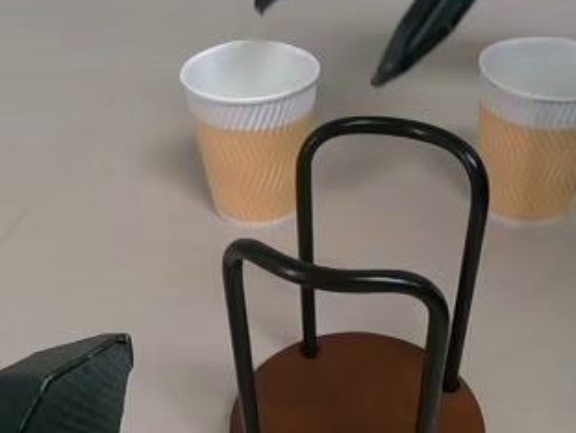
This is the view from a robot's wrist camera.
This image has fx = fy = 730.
Q: Which has the lower depth value, the point at (406, 282) or the point at (573, 117)?
A: The point at (406, 282).
Q: what is the distance from camera to the point at (123, 230) minus the distance to the point at (369, 389)
In cm, please.
A: 11.6 cm.
Q: The point at (326, 378) and the holder at (358, 409): distance, in cm?
A: 2.2 cm.
Q: which one is more distant the point at (4, 234) or the point at (326, 378)
A: The point at (4, 234).
